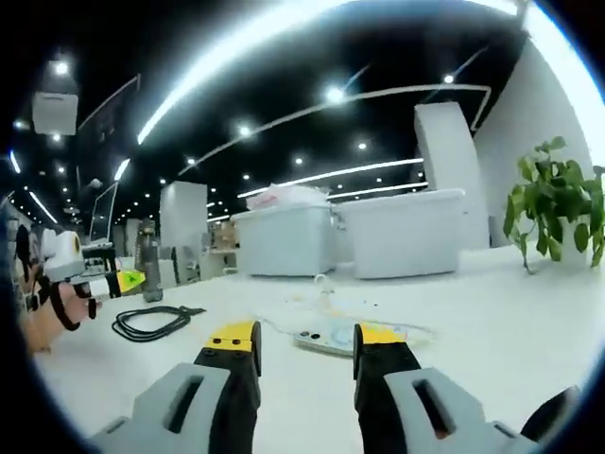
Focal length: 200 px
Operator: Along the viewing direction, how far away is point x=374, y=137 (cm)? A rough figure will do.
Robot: 377cm
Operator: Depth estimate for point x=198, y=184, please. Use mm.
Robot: 4713mm
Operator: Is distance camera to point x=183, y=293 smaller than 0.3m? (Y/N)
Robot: N
